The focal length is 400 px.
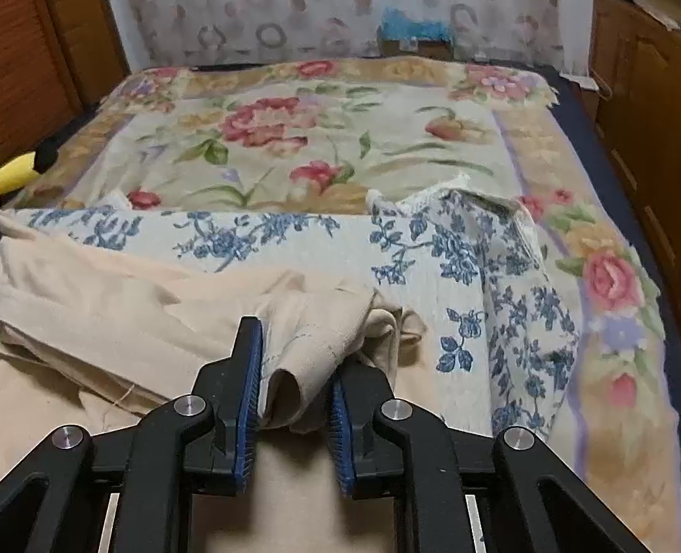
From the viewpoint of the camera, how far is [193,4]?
1.58 metres

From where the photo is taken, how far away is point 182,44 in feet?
5.78

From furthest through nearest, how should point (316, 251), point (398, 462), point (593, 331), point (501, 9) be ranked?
point (501, 9), point (593, 331), point (316, 251), point (398, 462)

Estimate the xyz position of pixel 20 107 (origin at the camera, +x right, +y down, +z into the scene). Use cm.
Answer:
(-93.5, -47.6, 83.3)

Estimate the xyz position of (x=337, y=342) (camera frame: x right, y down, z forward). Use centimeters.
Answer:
(-0.1, 1.6, 9.9)

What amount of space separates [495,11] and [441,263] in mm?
1743

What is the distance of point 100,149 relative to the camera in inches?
34.14

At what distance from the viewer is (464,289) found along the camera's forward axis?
0.655 feet

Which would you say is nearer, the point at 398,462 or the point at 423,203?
the point at 398,462

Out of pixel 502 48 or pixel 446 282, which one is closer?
pixel 446 282

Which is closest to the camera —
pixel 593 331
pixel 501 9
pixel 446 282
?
pixel 446 282

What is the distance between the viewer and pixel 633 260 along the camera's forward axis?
53.9cm

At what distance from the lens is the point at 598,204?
63.4cm

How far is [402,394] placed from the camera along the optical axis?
16.6 centimetres

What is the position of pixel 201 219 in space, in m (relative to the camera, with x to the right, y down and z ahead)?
(-0.091, -0.037, 0.252)

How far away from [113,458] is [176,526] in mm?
23

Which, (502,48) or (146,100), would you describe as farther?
(502,48)

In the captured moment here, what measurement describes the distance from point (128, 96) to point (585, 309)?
135.2 cm

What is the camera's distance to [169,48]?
70.21 inches

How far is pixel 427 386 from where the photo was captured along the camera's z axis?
167 mm

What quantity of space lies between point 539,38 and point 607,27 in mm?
344

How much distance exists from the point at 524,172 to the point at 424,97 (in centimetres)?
38.4

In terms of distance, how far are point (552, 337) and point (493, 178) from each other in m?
0.37
